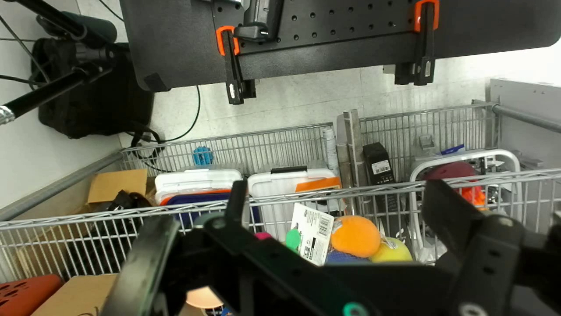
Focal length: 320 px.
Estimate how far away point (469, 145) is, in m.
1.17
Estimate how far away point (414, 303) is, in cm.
8.1
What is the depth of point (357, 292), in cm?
7.8
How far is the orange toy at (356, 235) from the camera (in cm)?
51.6
